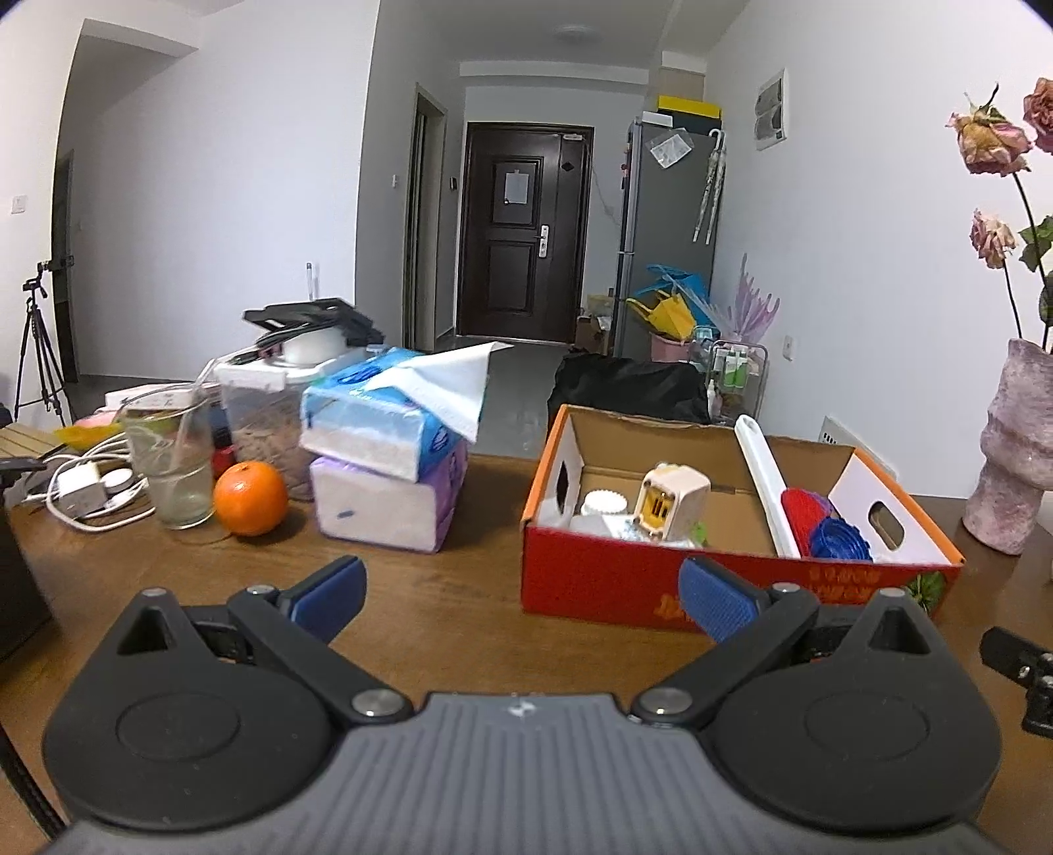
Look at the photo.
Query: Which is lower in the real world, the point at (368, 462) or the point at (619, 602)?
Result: The point at (619, 602) is lower.
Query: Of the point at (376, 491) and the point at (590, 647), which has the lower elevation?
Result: The point at (590, 647) is lower.
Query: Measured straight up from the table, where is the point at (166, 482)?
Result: Its height is 4.6 cm.
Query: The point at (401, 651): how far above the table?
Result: Its height is 0.0 cm.
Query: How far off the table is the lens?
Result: It's 22.2 cm up.
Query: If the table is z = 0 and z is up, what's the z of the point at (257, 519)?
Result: Its height is 2.4 cm.
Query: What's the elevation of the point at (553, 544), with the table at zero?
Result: It's 6.1 cm up.
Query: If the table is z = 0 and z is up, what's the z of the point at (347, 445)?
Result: Its height is 8.3 cm.
